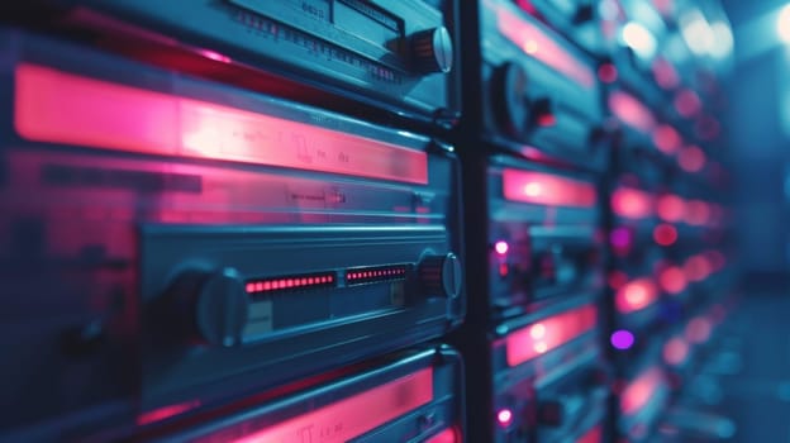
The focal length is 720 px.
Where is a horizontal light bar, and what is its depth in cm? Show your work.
Location: (193, 128)
Opposite edges: (18, 98), (424, 166)
Size in the image = √((424 − 18)² + (166 − 98)²) = 412 px
Physical size ≈ 18.6 cm
Depth = focal length × physical size / size in the image = 720 × 18.6 / 412 = 32.5 cm
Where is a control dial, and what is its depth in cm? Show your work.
Location: (214, 305)
Opposite edges: (191, 271), (238, 343)
Size in the image = √((238 − 191)² + (343 − 271)²) = 86 px
Physical size ≈ 3.7 cm
Depth = focal length × physical size / size in the image = 720 × 3.7 / 86 = 31.0 cm
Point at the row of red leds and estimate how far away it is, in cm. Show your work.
Location: (289, 282)
Opposite edges: (244, 287), (334, 279)
Size in the image = √((334 − 244)² + (287 − 279)²) = 90 px
Physical size ≈ 4.5 cm
Depth = focal length × physical size / size in the image = 720 × 4.5 / 90 = 36.0 cm
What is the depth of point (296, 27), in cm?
38.0
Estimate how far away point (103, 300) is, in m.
0.291
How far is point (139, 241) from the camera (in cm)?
30.2
